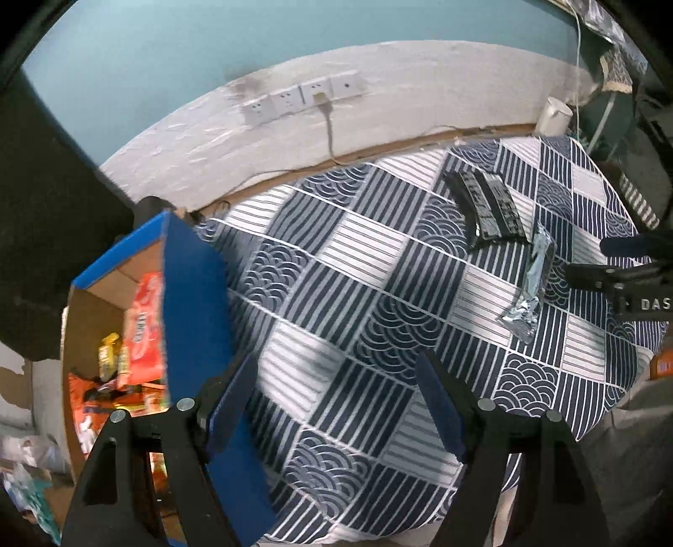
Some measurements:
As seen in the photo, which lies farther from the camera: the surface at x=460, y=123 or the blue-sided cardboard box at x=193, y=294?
The surface at x=460, y=123
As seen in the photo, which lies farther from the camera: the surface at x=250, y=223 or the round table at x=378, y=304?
The surface at x=250, y=223
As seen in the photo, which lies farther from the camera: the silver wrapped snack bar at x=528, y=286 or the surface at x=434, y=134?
The surface at x=434, y=134
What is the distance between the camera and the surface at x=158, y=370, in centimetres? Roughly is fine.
16 centimetres
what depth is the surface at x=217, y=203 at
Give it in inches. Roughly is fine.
30 inches
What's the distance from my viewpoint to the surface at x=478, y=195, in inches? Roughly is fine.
9 inches
